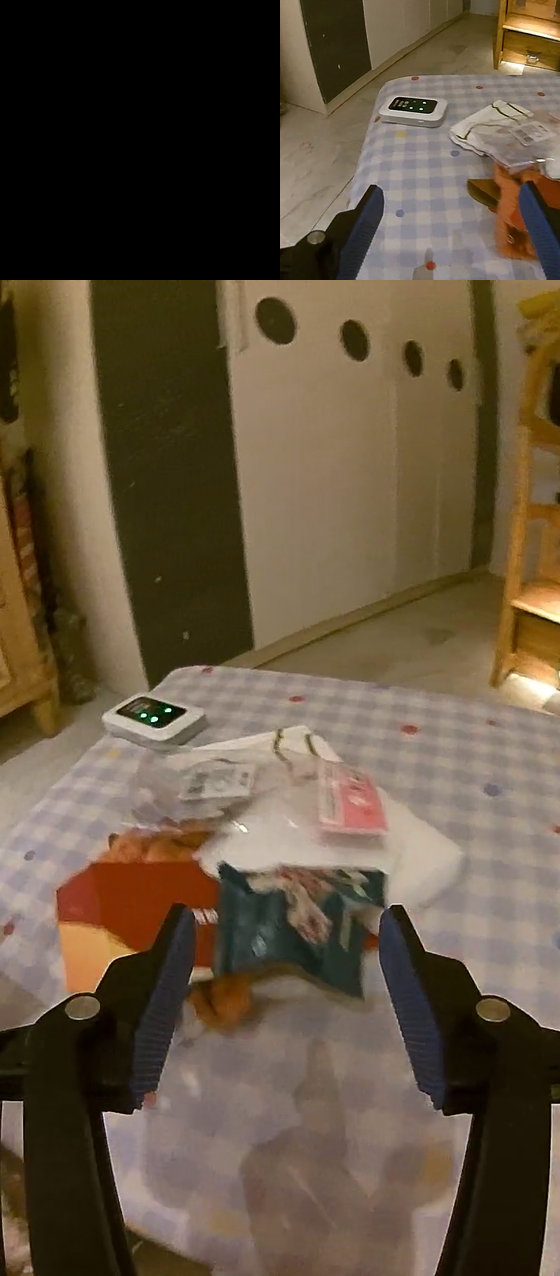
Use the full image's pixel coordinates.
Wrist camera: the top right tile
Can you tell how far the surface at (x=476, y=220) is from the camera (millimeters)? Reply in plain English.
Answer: It's 230 millimetres away.
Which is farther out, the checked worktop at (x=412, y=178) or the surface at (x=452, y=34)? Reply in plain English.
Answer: The surface at (x=452, y=34) is further.
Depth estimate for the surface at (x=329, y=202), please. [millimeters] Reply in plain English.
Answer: It's 768 millimetres away.
